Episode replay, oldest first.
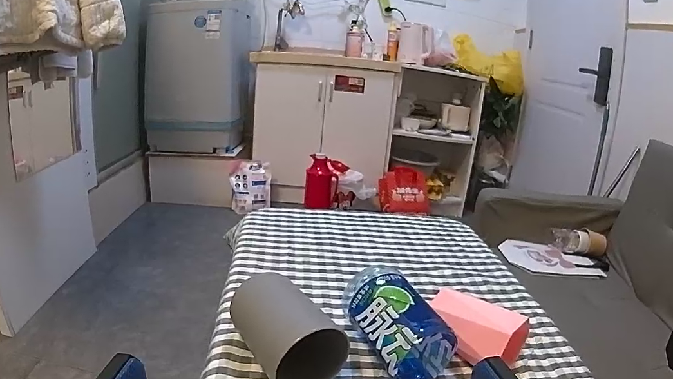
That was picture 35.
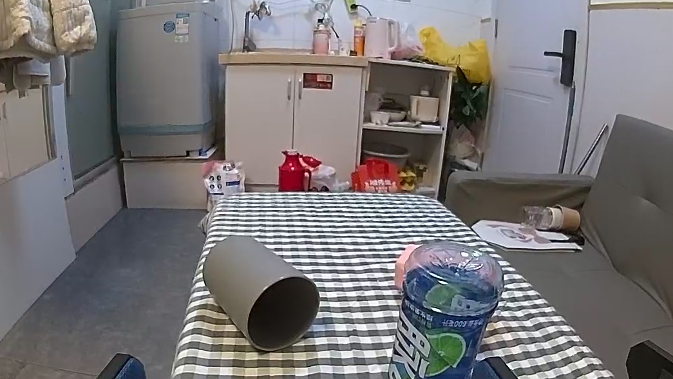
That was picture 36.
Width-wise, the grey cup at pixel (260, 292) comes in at 6.8 centimeters.
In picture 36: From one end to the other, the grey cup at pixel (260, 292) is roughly 11.5 centimeters.
